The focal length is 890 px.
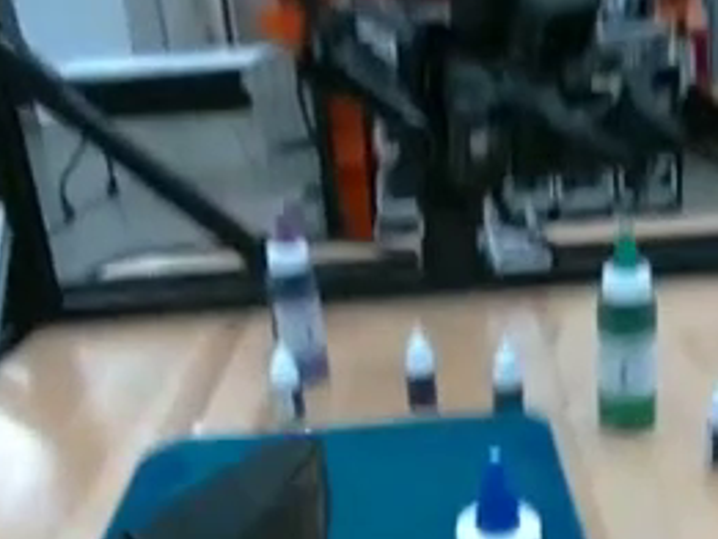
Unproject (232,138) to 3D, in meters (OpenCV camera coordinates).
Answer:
(-0.565, -0.595, 4.217)

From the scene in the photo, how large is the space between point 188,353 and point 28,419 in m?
0.128

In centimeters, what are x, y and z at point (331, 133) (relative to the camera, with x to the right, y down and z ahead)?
(-6.8, -38.0, 255.0)

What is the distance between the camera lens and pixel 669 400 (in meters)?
0.546

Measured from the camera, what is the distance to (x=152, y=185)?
755mm

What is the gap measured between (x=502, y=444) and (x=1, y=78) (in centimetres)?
52.7

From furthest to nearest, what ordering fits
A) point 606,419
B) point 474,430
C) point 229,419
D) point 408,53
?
point 408,53 > point 229,419 > point 606,419 > point 474,430

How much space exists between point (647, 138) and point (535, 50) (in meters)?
0.093

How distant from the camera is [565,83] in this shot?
22.90 inches

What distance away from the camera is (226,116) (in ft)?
13.952

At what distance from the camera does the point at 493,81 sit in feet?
2.024

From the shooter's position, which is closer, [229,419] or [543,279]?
[229,419]

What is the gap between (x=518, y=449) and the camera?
1.363ft

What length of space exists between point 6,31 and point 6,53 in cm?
1.9

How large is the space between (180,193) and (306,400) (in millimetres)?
239

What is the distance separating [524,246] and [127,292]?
349mm

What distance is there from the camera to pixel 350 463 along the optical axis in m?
0.424

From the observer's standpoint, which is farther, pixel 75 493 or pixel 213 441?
pixel 75 493

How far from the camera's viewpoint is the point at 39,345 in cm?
77.0

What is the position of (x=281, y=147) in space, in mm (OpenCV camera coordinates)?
(-220, -362, 2722)

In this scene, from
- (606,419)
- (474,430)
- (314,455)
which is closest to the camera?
(314,455)

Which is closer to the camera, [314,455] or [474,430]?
[314,455]

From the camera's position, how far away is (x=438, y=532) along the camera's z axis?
1.415ft
